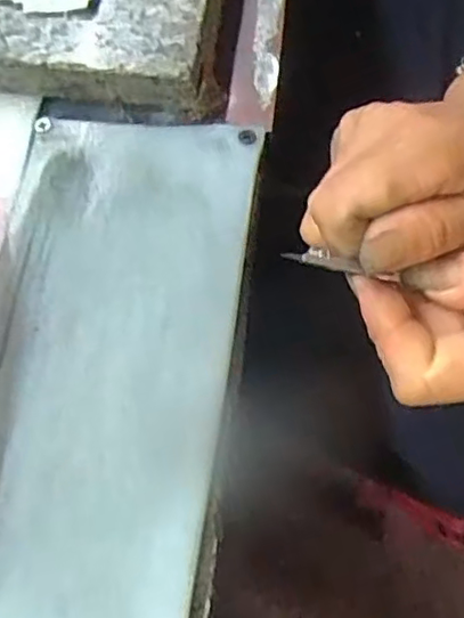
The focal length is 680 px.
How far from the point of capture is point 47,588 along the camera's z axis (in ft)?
0.760

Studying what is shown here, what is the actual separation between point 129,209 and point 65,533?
115 mm

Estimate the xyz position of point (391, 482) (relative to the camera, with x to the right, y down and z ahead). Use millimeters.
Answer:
(203, 216, 877)

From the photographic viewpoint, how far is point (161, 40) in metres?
0.265

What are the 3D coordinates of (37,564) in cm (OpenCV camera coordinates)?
(-6.1, 8.0, 23.4)

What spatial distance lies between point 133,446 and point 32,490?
1.38 inches

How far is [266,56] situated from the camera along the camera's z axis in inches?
11.18

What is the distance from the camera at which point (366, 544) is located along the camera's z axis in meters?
0.863

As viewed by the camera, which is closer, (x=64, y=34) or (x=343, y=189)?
(x=343, y=189)

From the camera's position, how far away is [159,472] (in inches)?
9.50

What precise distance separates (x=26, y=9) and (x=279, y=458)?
66.6cm

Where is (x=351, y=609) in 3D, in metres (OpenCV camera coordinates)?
(0.144, 0.350, 0.843)

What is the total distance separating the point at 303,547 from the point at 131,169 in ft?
2.241

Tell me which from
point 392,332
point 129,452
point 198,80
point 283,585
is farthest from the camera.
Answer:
point 283,585

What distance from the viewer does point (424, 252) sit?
226mm

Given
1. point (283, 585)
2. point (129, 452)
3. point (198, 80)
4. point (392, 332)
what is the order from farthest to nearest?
point (283, 585) > point (198, 80) > point (129, 452) > point (392, 332)

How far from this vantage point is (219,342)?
9.86 inches

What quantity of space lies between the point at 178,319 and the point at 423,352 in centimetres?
8.8

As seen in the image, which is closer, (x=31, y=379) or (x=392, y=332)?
(x=392, y=332)

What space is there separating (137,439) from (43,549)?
0.043 meters

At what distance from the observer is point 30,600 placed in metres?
0.231

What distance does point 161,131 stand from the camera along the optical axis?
0.274 metres

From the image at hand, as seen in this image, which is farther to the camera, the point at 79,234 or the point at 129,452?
the point at 79,234
